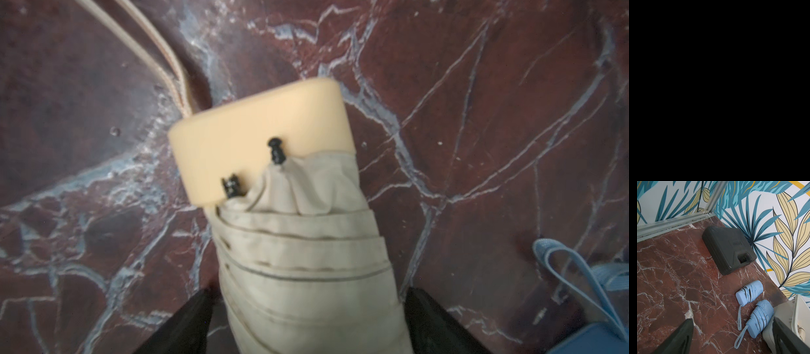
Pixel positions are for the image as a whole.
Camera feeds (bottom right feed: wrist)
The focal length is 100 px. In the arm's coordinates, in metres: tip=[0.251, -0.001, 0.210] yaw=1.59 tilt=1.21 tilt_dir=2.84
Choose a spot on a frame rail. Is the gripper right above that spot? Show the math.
Frame rail: pixel (638, 231)
Spot straight below the gripper: (674, 333)
Offset right in the picture ≈ -0.166 m
Offset up in the picture ≈ 0.233 m
Picture right, in the arm's axes = (cos(yaw), sin(yaw)) = (cos(1.59), sin(1.59)) = (-0.019, 1.000)
Picture up, in the arm's axes = (-sin(yaw), cos(yaw)) = (-1.000, -0.019)
Move = offset right × picture right + offset up × picture up = -0.166 × (-0.019, 1.000) + 0.233 × (-1.000, -0.019) = (-0.230, -0.170) m
Target = tip + move = (0.251, -0.001) + (-0.230, -0.170) = (0.021, -0.171) m
Distance to move = √((-0.230)² + (-0.170)²) = 0.286 m
Lined up (within 0.02 m)? 0.286 ≥ 0.02, so no
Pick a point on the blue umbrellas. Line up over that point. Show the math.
Blue umbrellas: pixel (751, 291)
Spot straight below the gripper: (674, 333)
Offset right in the picture ≈ 0.238 m
Offset up in the picture ≈ 0.140 m
Picture right, in the arm's axes = (cos(yaw), sin(yaw)) = (cos(1.59), sin(1.59)) = (-0.019, 1.000)
Picture up, in the arm's axes = (-sin(yaw), cos(yaw)) = (-1.000, -0.019)
Move = offset right × picture right + offset up × picture up = 0.238 × (-0.019, 1.000) + 0.140 × (-1.000, -0.019) = (-0.145, 0.235) m
Target = tip + move = (0.251, -0.001) + (-0.145, 0.235) = (0.106, 0.234) m
Distance to move = √((-0.145)² + 0.235²) = 0.276 m
Lined up to begin with (within 0.02 m)? 0.276 ≥ 0.02, so no
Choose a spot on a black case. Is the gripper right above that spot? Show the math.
Black case: pixel (727, 248)
Spot straight below the gripper: (674, 333)
Offset right in the picture ≈ 0.092 m
Offset up in the picture ≈ 0.264 m
Picture right, in the arm's axes = (cos(yaw), sin(yaw)) = (cos(1.59), sin(1.59)) = (-0.019, 1.000)
Picture up, in the arm's axes = (-sin(yaw), cos(yaw)) = (-1.000, -0.019)
Move = offset right × picture right + offset up × picture up = 0.092 × (-0.019, 1.000) + 0.264 × (-1.000, -0.019) = (-0.266, 0.087) m
Target = tip + move = (0.251, -0.001) + (-0.266, 0.087) = (-0.015, 0.086) m
Distance to move = √((-0.266)² + 0.087²) = 0.280 m
Lined up (within 0.02 m)? 0.280 ≥ 0.02, so no
